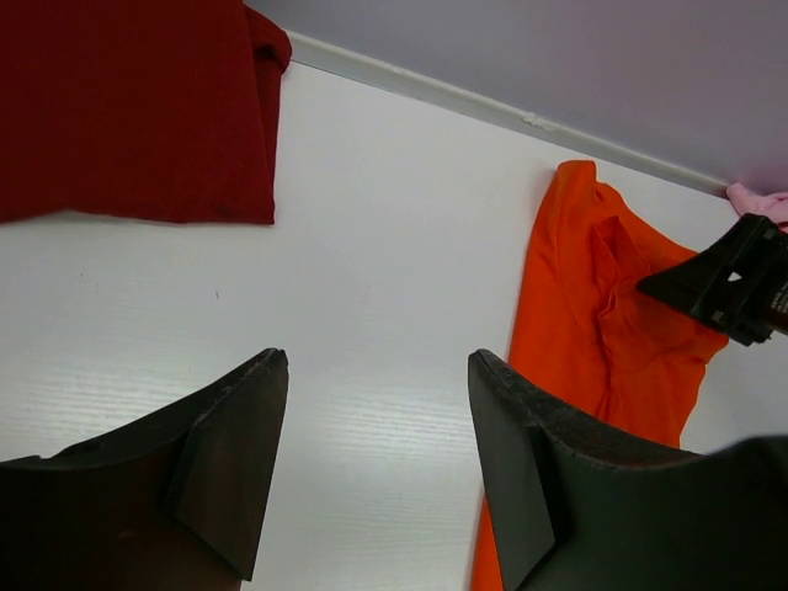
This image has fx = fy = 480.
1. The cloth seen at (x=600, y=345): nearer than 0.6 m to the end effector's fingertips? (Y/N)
Y.
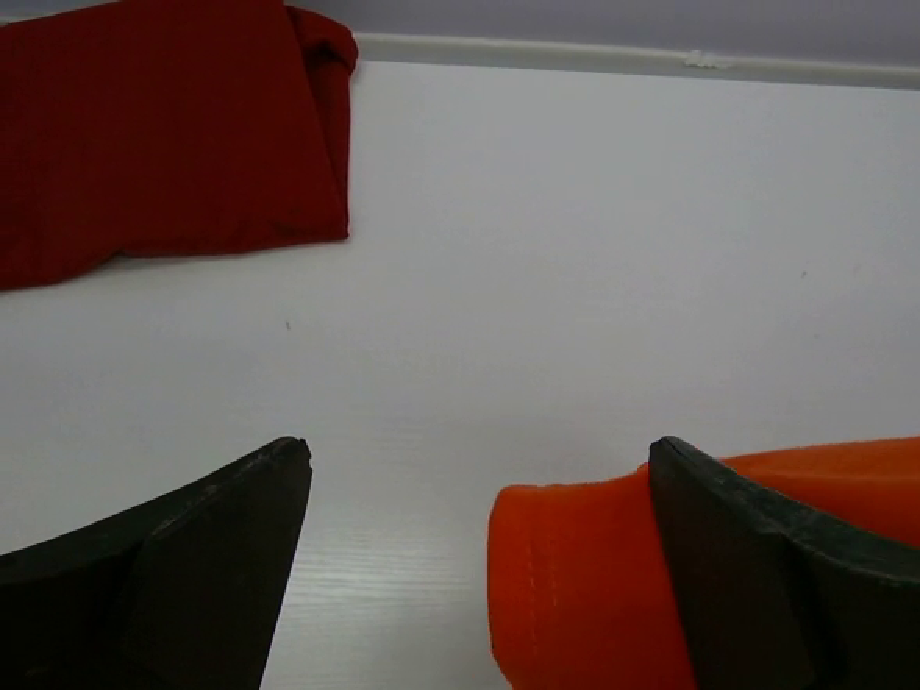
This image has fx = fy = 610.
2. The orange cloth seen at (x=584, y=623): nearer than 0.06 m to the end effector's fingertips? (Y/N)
Y.
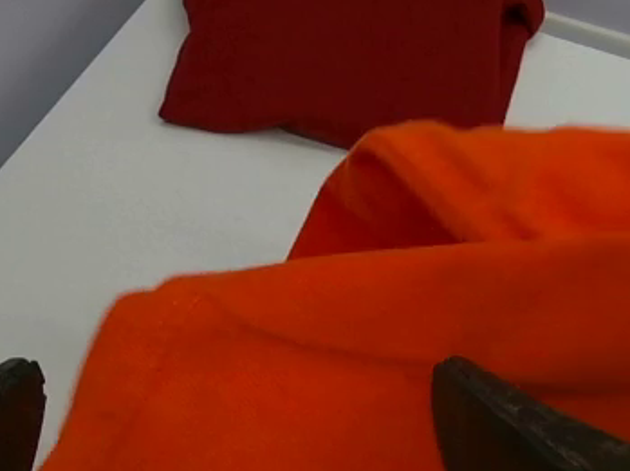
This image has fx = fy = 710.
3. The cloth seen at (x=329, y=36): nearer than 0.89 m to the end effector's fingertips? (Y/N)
Y.
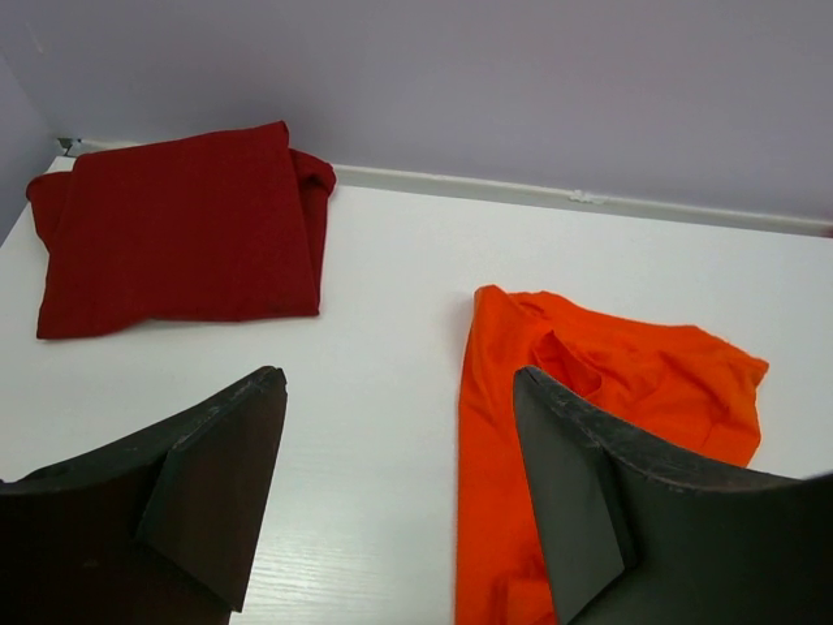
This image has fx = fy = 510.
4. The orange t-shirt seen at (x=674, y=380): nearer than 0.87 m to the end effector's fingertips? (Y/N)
Y.
